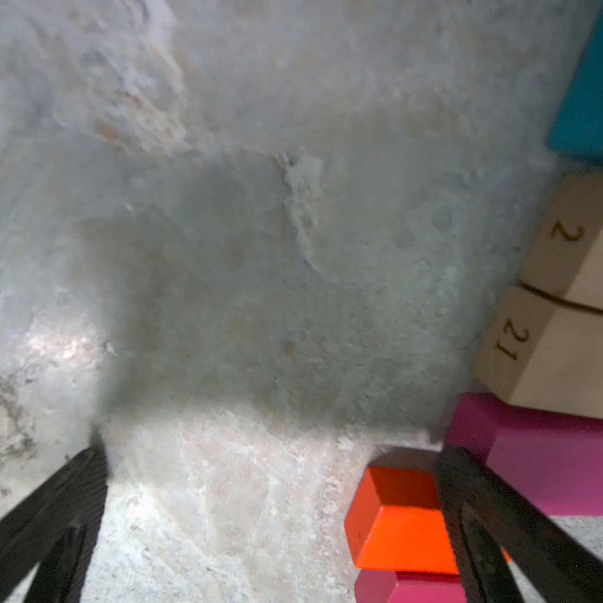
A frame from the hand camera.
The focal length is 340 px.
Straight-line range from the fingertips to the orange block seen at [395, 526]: 4 cm.
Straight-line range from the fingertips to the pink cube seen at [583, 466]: 8 cm.
